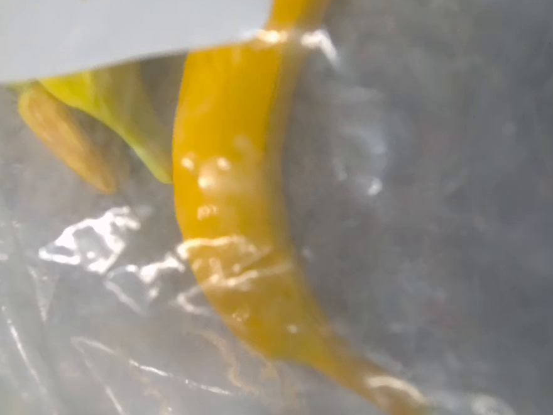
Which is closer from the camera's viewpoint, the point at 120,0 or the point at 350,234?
the point at 120,0

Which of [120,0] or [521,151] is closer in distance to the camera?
[120,0]

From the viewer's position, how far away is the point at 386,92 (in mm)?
145

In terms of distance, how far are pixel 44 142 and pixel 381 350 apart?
13.2cm

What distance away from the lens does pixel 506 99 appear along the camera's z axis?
142mm

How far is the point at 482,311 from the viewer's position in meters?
0.140

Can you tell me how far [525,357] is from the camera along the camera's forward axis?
139 mm

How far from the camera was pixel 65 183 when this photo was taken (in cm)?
14.3

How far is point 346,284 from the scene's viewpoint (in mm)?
145

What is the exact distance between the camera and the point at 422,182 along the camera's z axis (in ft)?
0.470

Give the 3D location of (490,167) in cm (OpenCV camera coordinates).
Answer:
(6.5, -1.1, 14.1)

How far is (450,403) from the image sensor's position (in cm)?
14.0

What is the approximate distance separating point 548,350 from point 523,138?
61 millimetres

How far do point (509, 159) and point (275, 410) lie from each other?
0.352 feet

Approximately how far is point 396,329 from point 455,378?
2.3 centimetres

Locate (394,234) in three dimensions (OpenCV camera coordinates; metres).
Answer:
(0.037, 0.009, 0.144)
